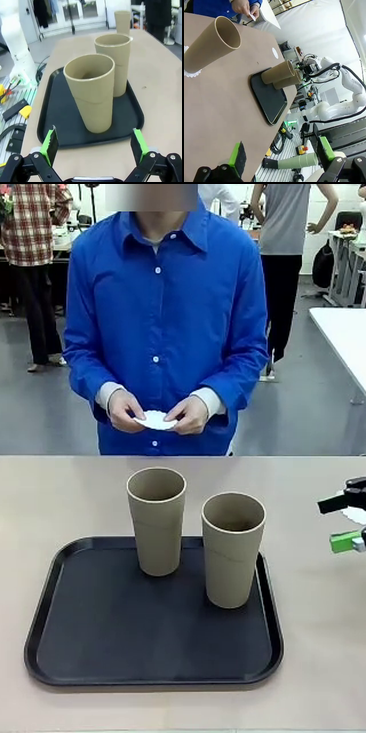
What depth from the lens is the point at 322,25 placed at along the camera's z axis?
2.849m

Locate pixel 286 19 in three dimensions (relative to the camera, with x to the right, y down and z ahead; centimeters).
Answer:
(25.3, -167.8, 290.8)

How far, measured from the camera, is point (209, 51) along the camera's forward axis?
26.2 centimetres

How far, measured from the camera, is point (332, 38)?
295.5 cm

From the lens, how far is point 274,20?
62.11 inches

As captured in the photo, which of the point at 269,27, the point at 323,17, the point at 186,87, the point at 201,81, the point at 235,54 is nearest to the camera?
the point at 186,87

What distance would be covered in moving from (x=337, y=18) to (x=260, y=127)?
3225 mm

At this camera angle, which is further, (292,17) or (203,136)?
(292,17)

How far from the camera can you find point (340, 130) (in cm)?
392.2

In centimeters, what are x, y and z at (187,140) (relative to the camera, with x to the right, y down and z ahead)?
(-20.1, 11.0, 25.6)

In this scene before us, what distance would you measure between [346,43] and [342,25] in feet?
1.589

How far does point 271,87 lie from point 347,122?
354.6 centimetres

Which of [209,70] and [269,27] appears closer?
[209,70]

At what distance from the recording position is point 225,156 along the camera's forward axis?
0.338m

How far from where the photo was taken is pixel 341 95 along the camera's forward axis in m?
3.328

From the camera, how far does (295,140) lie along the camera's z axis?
47.94 inches

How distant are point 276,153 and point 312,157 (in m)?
0.248

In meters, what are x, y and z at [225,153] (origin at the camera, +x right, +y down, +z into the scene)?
(-0.141, 0.174, 0.343)

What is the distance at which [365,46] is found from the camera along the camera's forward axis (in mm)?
3105

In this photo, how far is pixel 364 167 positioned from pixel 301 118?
109.9 cm

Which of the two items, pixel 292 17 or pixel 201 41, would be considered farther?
pixel 292 17

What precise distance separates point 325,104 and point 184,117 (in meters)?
1.018

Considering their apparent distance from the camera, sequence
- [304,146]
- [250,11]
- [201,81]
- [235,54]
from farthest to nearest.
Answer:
[304,146] > [250,11] > [235,54] > [201,81]
